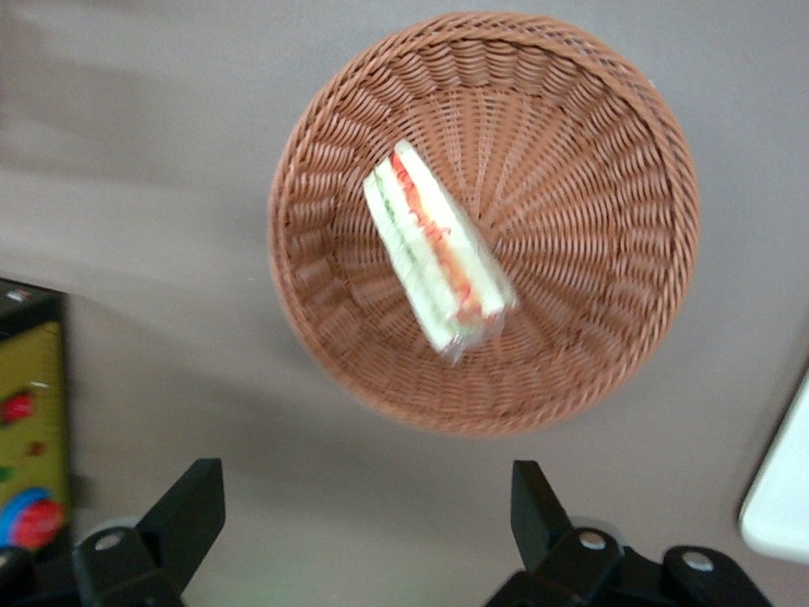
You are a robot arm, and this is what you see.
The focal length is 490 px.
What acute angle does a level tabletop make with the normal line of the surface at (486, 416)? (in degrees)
32°
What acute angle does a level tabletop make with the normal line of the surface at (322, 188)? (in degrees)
28°
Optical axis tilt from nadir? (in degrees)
19°
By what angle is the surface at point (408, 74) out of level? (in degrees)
62°
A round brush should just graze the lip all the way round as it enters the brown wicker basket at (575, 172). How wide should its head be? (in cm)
27 cm
